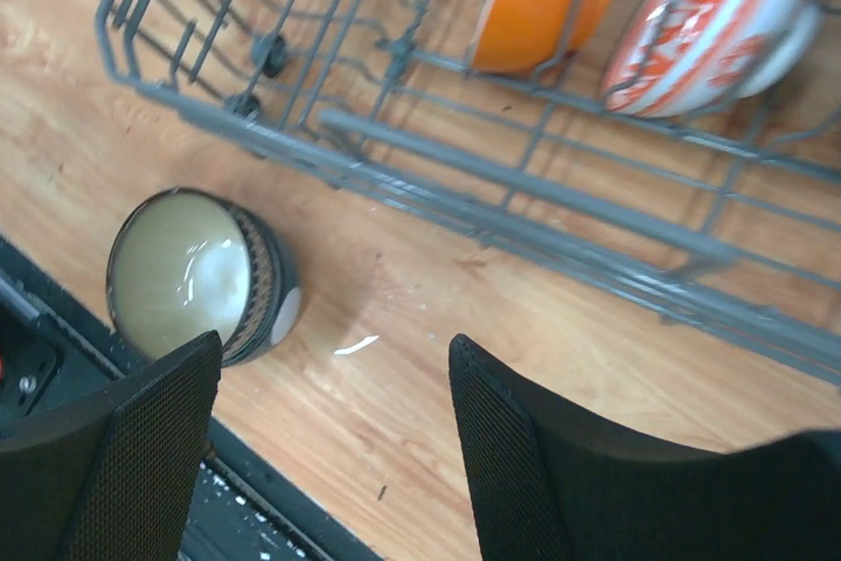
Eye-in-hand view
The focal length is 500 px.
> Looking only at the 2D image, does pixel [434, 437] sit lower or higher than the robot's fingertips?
Lower.
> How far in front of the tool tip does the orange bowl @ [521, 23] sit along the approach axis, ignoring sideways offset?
Roughly 19.2 cm.
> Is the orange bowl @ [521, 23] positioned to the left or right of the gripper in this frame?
Right.
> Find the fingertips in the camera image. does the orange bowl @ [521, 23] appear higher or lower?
Higher.
